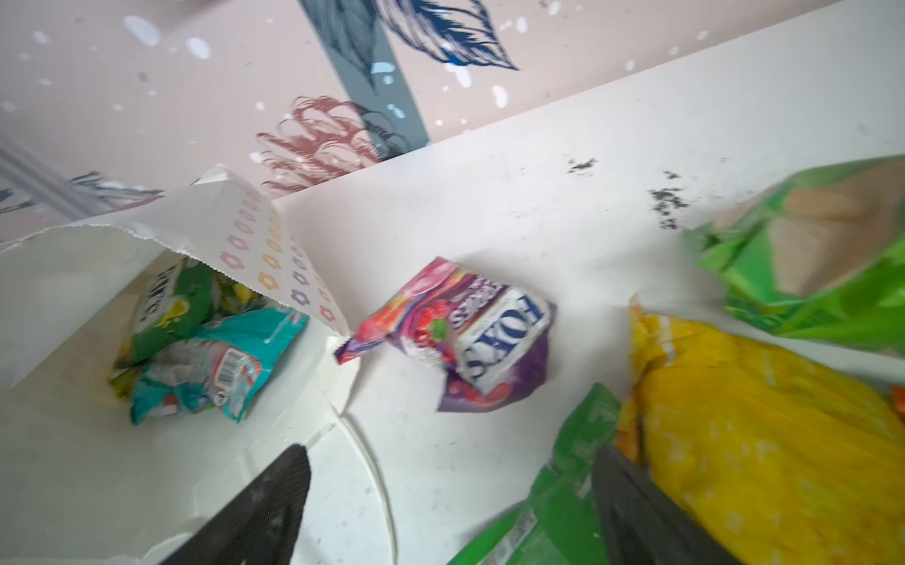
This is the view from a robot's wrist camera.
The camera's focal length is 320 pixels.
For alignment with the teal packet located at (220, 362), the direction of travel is left.
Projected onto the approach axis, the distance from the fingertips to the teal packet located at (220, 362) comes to 16 cm.
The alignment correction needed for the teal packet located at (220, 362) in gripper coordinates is 20 cm to the left and 10 cm down.
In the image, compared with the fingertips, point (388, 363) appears higher.
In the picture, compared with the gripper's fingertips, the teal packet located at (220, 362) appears higher.
